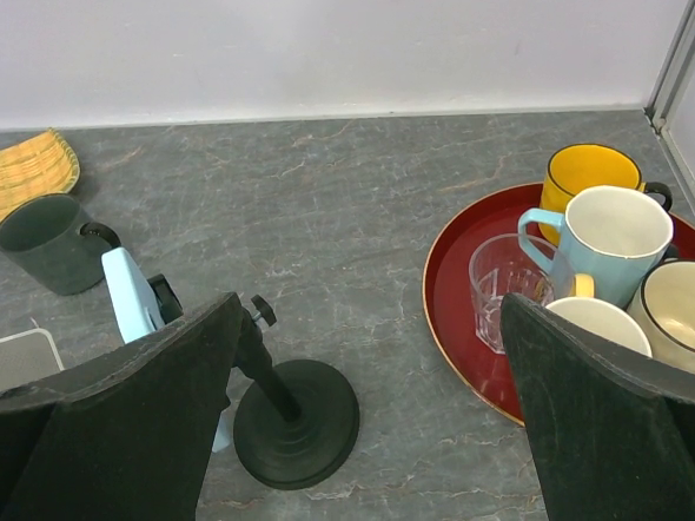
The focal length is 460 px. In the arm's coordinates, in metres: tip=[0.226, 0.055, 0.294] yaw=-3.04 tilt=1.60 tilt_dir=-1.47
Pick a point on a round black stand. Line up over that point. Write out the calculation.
Round black stand: pixel (289, 455)
Going straight down, the gripper lands at: (415, 506)
Gap right in the image ≈ -0.102 m
Gap up in the image ≈ 0.038 m
Image right, in the arm's axes = (cos(yaw), sin(yaw)) = (cos(-3.04), sin(-3.04)) = (-0.995, -0.101)
Image up, in the arm's axes = (-sin(yaw), cos(yaw)) = (0.101, -0.995)
Move = gap right × image right + gap up × image up = -0.102 × (-0.995, -0.101) + 0.038 × (0.101, -0.995) = (0.105, -0.028) m
New position = tip + move = (0.226, 0.055) + (0.105, -0.028) = (0.331, 0.027) m
Length of the move = √(0.105² + (-0.028)²) = 0.109 m
Lined up before the move (within 0.02 m)? 0.109 ≥ 0.02, so no
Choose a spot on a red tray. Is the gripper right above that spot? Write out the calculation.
Red tray: pixel (492, 215)
Going straight down, the gripper lands at: (415, 506)
Gap right in the image ≈ 0.112 m
Gap up in the image ≈ 0.299 m
Image right, in the arm's axes = (cos(yaw), sin(yaw)) = (cos(-3.04), sin(-3.04)) = (-0.995, -0.101)
Image up, in the arm's axes = (-sin(yaw), cos(yaw)) = (0.101, -0.995)
Move = gap right × image right + gap up × image up = 0.112 × (-0.995, -0.101) + 0.299 × (0.101, -0.995) = (-0.081, -0.309) m
New position = tip + move = (0.226, 0.055) + (-0.081, -0.309) = (0.145, -0.254) m
Length of the move = √((-0.081)² + (-0.309)²) = 0.319 m
Lined up (within 0.02 m)? 0.319 ≥ 0.02, so no
